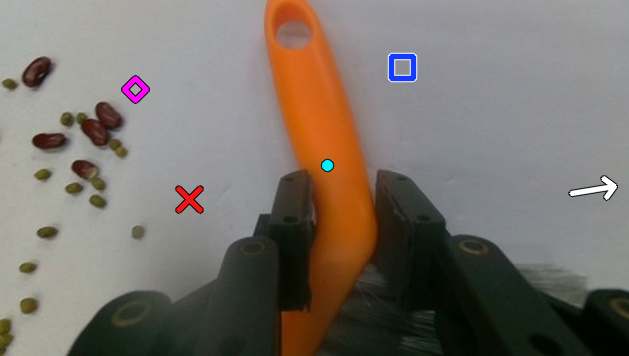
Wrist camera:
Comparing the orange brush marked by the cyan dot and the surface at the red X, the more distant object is the surface at the red X.
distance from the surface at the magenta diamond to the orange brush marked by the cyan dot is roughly 0.102 m
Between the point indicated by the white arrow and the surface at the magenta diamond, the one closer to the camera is the point indicated by the white arrow.
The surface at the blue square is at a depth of 0.132 m.
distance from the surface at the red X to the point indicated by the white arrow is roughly 0.151 m
